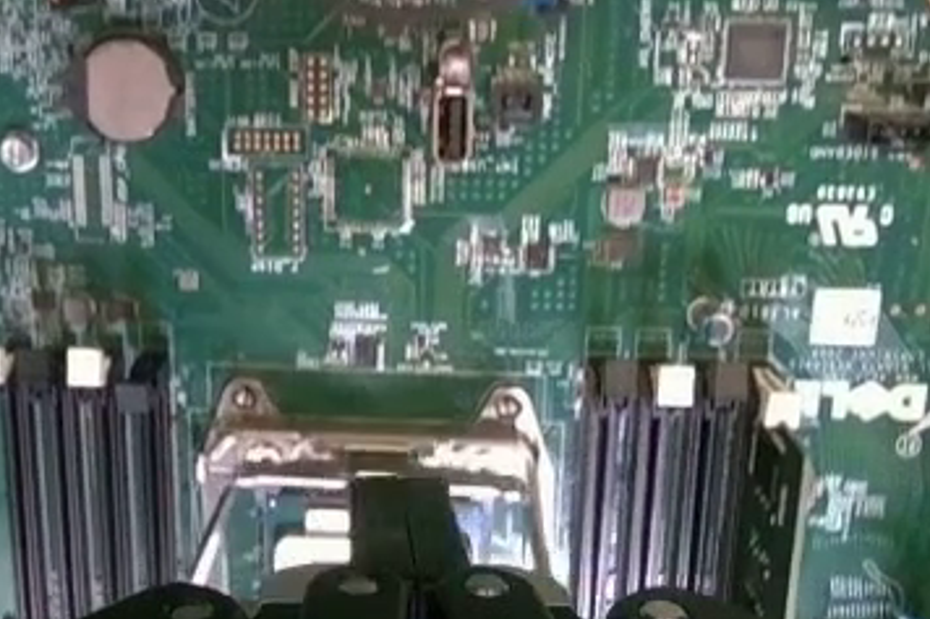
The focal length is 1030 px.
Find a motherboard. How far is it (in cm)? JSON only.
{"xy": [657, 241], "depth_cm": 20.6}
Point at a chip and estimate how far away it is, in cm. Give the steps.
Location: (756, 45)
Edges: (725, 49), (788, 53)
Span in pixels = √((788 − 725)² + (53 − 49)²) = 63 px
True span ≈ 1.2 cm
Distance = focal length × true span ÷ span in pixels = 1030 × 1.2 ÷ 63 = 19.6 cm
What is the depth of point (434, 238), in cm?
21.0
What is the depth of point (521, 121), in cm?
20.1
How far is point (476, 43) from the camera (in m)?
0.200
